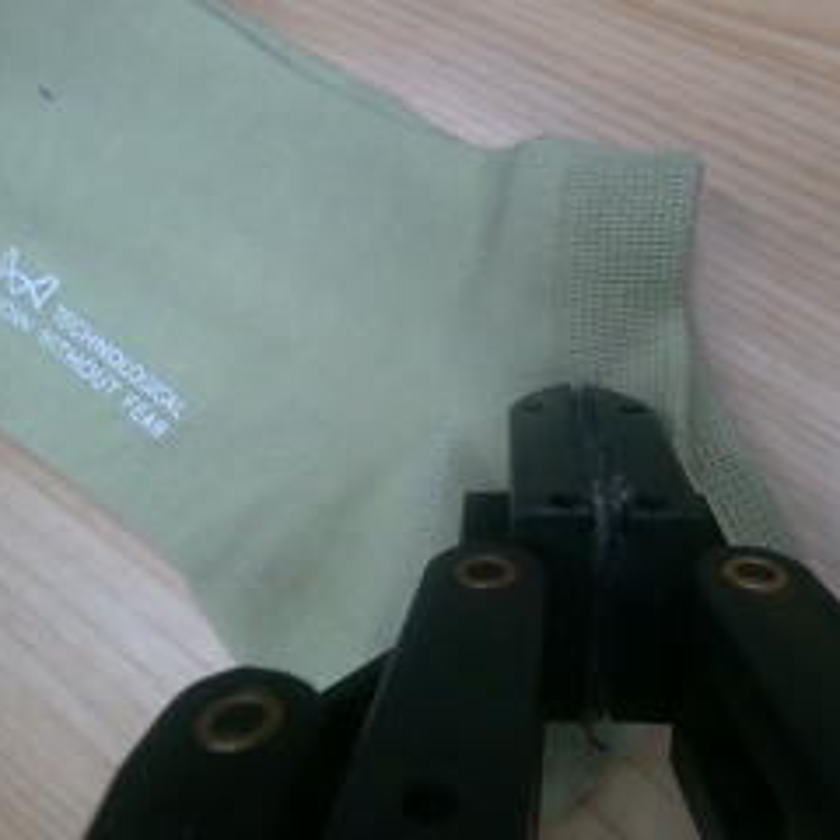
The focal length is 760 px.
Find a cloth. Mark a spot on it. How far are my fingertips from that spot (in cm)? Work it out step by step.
Where the fingertips would meet: pixel (559, 463), depth ≈ 11.2 cm
Cloth: pixel (246, 288), depth ≈ 12.8 cm
Forward = object depth − fingertip depth = 12.8 − 11.2 = 1.6 cm
Right of the fingertips ≈ -5.1 cm
Down from the fingertips ≈ -2.8 cm
Straight-line distance = √(forward² + right² + down²) = √(1.6² + (-5.1)² + (-2.8)²) = 6.0 cm
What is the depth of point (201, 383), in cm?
12.5
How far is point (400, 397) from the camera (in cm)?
11.5
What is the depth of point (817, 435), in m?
0.11
